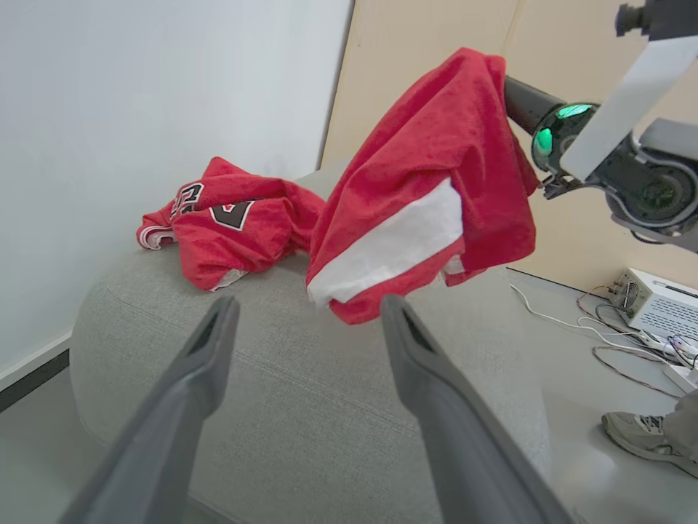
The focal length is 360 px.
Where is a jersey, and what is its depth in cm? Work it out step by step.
Position in the image: (227, 233)
Endpoints: (181, 270), (288, 181)
Apparent span = sqrt((288 - 181)^2 + (270 - 181)^2) = 139 px
True span ≈ 15.9 cm
Distance from the camera = focal length * true span / apparent span = 360 * 15.9 / 139 = 41.2 cm
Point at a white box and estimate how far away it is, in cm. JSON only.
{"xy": [670, 309], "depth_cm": 118.7}
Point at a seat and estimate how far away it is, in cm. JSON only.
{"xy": [270, 415], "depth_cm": 34.0}
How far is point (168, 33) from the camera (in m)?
0.644
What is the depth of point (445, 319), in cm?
41.9
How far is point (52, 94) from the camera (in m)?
0.495
